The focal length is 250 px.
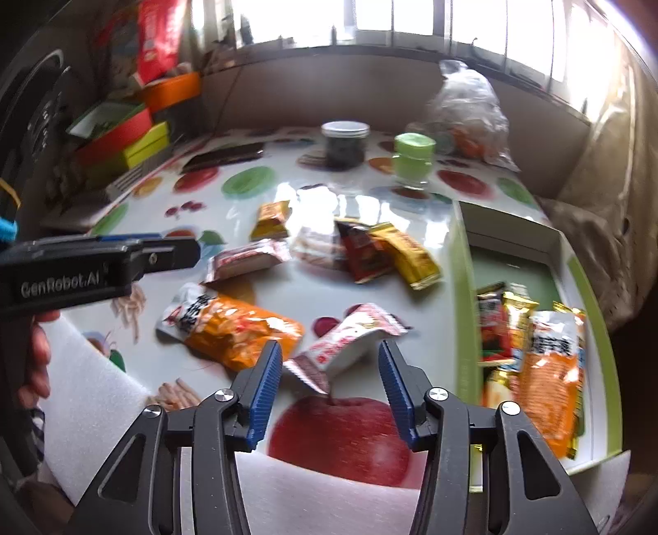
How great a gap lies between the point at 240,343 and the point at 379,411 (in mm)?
99

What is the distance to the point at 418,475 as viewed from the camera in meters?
0.105

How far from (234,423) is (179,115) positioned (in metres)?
0.768

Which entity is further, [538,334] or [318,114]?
[318,114]

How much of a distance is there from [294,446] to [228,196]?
0.985 feet

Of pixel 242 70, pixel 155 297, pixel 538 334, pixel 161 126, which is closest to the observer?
pixel 538 334

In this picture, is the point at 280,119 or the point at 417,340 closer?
the point at 417,340

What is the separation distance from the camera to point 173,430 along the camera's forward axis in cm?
6.0

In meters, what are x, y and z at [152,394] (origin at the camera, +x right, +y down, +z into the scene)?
(-0.127, 0.083, 0.137)

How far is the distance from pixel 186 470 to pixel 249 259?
0.546 feet

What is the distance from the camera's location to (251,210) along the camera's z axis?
0.922 ft

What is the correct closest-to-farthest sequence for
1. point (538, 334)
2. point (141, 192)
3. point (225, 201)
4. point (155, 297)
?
point (538, 334) → point (155, 297) → point (225, 201) → point (141, 192)

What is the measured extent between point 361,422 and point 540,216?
0.387 metres

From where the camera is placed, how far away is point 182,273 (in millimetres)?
216

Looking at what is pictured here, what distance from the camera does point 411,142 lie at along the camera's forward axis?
0.915 ft

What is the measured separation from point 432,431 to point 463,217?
22.6 centimetres

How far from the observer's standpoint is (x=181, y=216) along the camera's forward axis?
285 millimetres

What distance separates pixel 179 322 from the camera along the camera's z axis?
171mm

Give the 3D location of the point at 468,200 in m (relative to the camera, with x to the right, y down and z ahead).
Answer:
(0.191, -0.108, 0.296)

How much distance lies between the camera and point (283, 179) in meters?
0.334

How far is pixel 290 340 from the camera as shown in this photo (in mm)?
164

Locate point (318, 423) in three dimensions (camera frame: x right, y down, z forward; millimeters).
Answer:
(-5, 84, 132)

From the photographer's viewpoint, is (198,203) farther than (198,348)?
Yes
